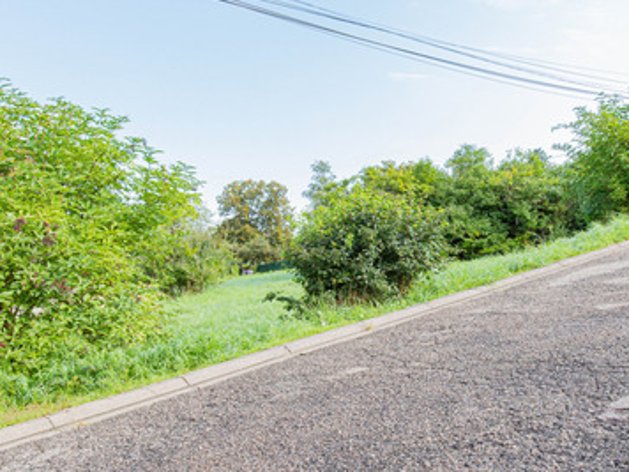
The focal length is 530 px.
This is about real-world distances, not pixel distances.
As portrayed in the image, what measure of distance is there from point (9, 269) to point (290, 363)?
2333mm

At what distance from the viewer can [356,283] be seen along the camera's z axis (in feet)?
21.6

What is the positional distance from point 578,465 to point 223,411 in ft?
7.57

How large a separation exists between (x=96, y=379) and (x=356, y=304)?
3060 millimetres

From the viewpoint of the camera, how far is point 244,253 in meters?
45.1

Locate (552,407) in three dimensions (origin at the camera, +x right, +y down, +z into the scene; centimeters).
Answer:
(127, 91, 268)

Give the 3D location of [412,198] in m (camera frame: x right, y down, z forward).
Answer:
(1.50, -0.53, 8.05)

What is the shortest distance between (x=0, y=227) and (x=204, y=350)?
191 cm

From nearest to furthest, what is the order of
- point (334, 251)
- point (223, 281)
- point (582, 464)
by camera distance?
point (582, 464)
point (334, 251)
point (223, 281)

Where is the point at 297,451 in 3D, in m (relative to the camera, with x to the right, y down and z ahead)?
(-0.08, 1.14, 2.73)

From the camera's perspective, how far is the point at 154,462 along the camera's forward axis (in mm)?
2907

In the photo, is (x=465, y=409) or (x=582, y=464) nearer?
(x=582, y=464)

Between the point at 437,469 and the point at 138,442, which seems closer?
the point at 437,469

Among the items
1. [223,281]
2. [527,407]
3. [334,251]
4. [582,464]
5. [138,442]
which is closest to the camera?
[582,464]

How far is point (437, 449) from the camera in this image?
246 centimetres

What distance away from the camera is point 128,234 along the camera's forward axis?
4930 mm

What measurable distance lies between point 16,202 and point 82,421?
1799 mm

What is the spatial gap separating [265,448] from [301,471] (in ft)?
1.32

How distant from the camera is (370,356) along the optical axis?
4378 mm

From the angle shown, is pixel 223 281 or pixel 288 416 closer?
pixel 288 416

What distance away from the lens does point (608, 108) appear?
12.2m

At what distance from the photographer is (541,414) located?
2618 millimetres

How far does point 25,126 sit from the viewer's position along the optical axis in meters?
5.06
